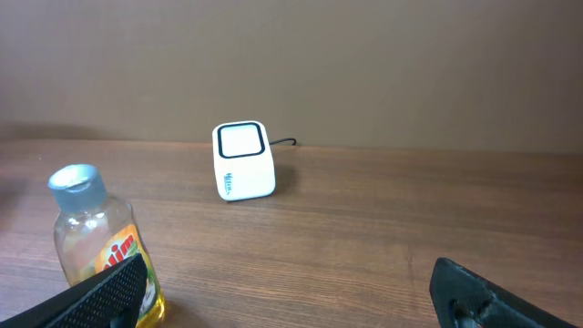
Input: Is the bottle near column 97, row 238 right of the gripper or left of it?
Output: left
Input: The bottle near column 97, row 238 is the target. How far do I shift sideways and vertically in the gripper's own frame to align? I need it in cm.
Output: 13.9 to the left; 6.7 down
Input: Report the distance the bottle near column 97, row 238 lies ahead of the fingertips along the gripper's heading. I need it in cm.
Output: 9.8
